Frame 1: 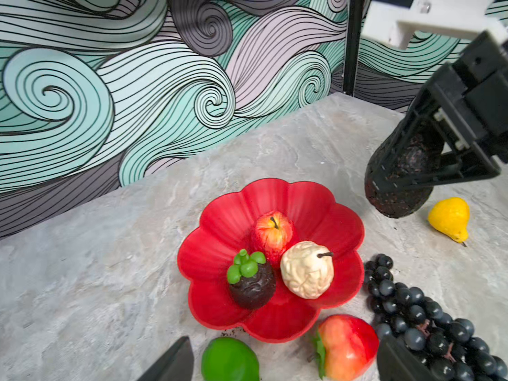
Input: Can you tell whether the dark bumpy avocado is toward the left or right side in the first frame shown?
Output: right
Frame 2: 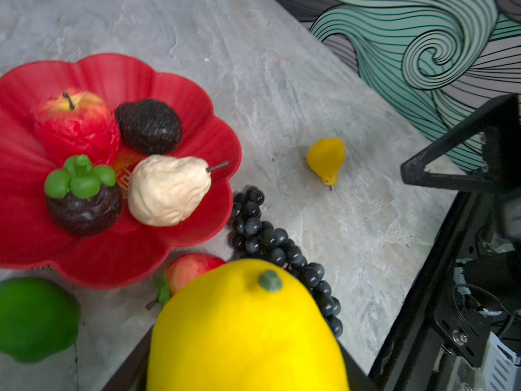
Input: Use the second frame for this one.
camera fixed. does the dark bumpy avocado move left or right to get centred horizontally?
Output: right
